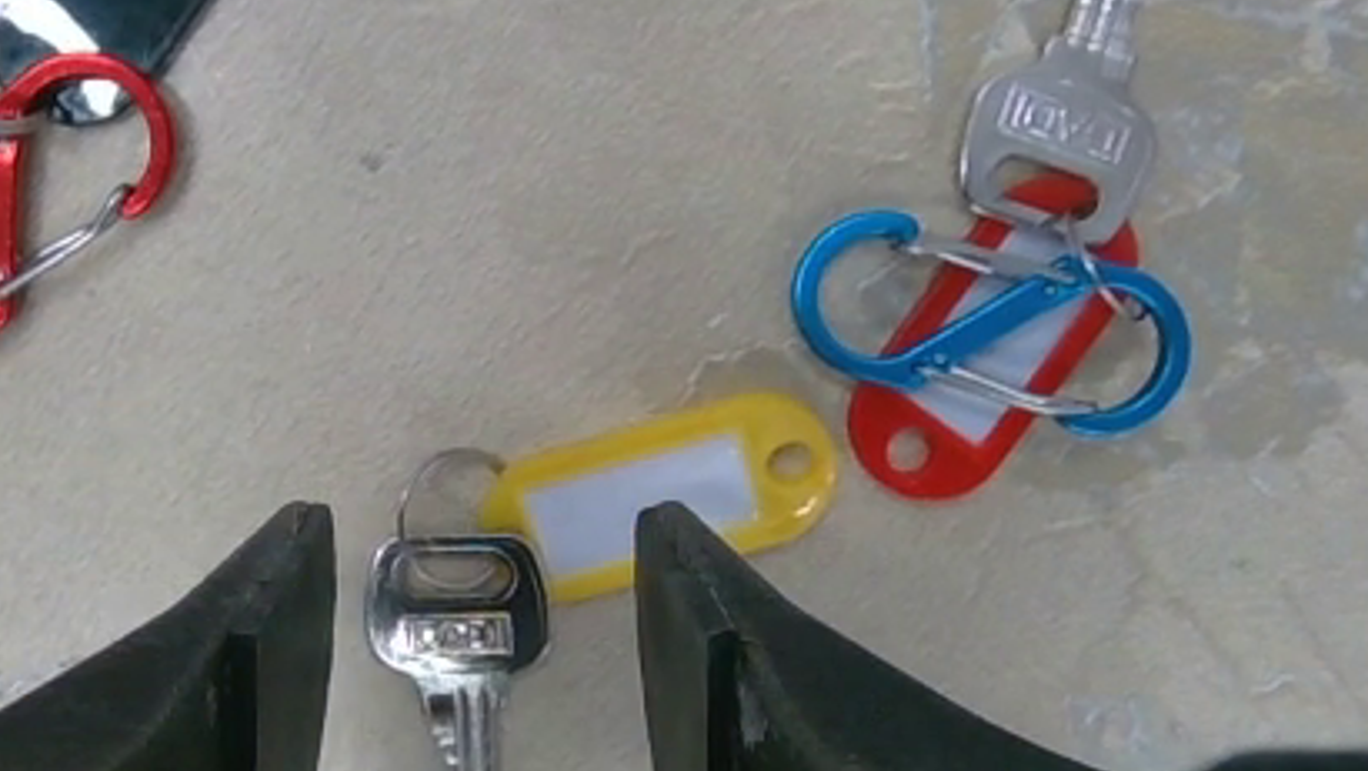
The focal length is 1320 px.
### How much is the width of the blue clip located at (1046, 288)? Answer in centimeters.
About 1.9 centimeters.

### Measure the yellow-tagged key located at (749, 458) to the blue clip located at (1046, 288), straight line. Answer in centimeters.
About 4.4 centimeters, straight-line.

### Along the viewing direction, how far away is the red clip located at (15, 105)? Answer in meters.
It's 0.162 meters away.

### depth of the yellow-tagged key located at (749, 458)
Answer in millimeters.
Roughly 174 millimeters from the viewpoint.

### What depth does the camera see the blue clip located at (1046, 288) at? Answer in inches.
Roughly 6.7 inches.

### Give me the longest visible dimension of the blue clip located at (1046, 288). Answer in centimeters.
It's 5.1 centimeters long.

